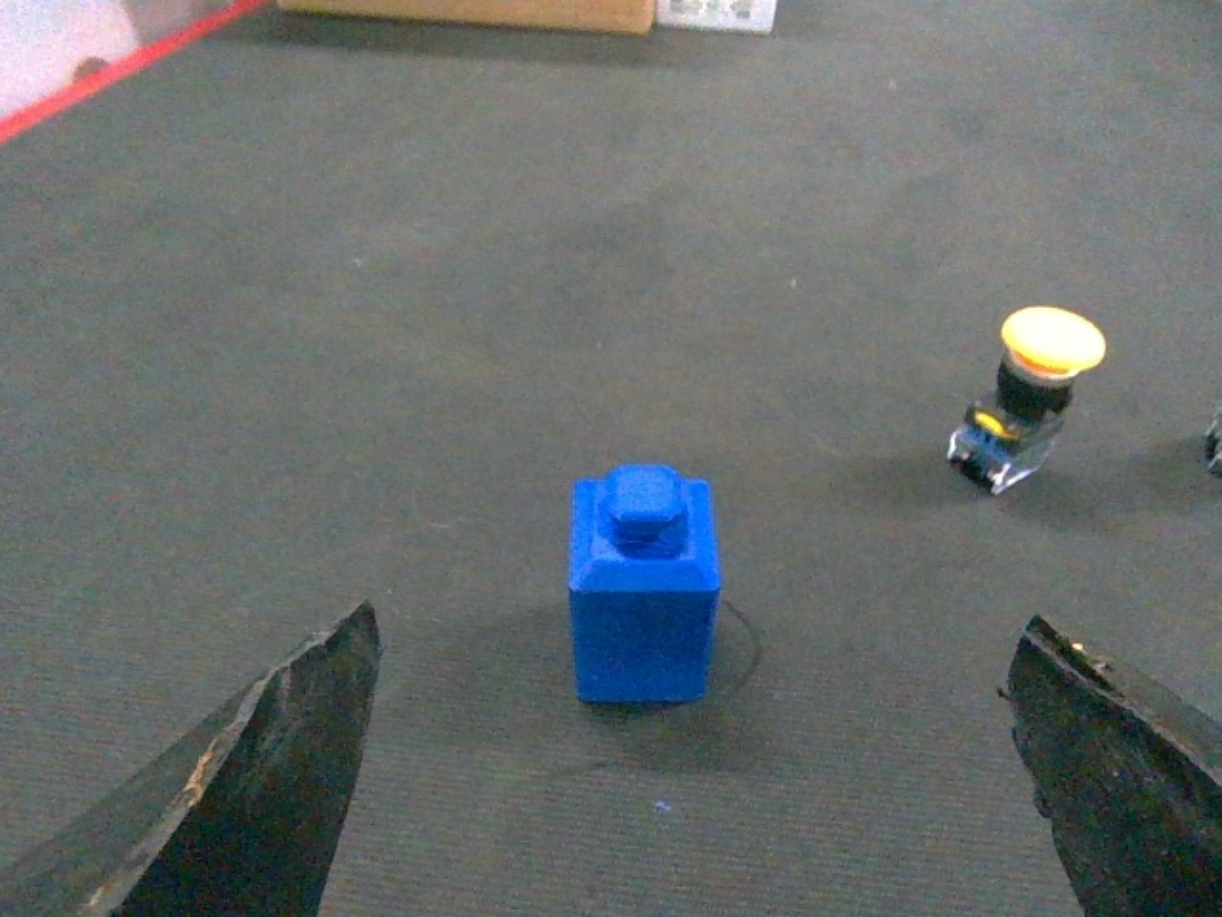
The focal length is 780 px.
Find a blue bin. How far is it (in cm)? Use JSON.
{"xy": [642, 549], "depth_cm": 23.0}
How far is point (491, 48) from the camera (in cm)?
83.6
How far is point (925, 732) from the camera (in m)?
0.269
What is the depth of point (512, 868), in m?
0.235
